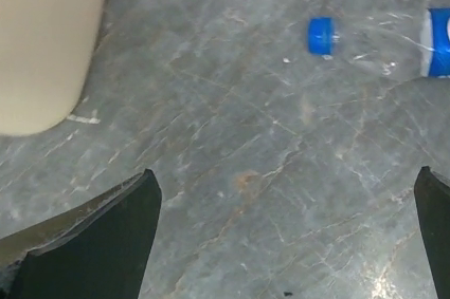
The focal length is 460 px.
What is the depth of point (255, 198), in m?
0.37
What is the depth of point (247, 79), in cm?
38.6
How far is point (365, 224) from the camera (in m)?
0.36
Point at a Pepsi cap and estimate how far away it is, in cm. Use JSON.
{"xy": [320, 23], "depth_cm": 36.1}
